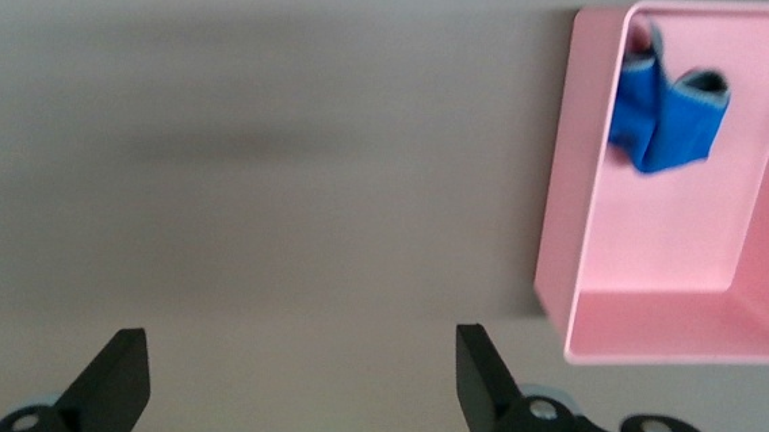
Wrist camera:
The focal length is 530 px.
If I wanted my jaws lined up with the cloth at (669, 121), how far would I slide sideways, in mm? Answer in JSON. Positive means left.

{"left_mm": -298}

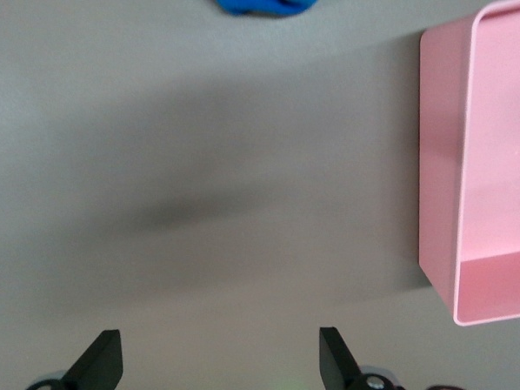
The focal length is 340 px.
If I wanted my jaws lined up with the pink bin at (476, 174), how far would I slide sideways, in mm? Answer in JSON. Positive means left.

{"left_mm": -300}

